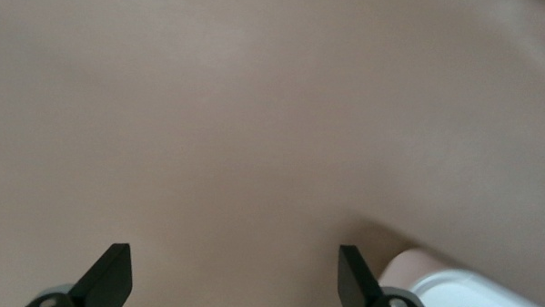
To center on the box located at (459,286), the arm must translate right.
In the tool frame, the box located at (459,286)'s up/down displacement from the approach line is 0.155 m down.
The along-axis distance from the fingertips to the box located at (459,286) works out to 0.258 m.
